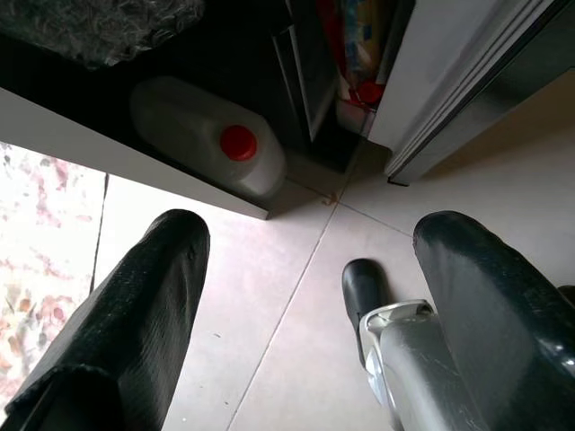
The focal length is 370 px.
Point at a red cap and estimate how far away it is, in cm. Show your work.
Position in the image: (238, 143)
Endpoints: (220, 143), (256, 143)
Size in the image = 256 - 220 = 36 px
True size ≈ 4.3 cm
Depth = focal length * true size / size in the image = 370 * 4.3 / 36 = 44.2 cm
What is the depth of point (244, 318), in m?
0.673
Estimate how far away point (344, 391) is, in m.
0.642
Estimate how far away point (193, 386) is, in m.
0.682
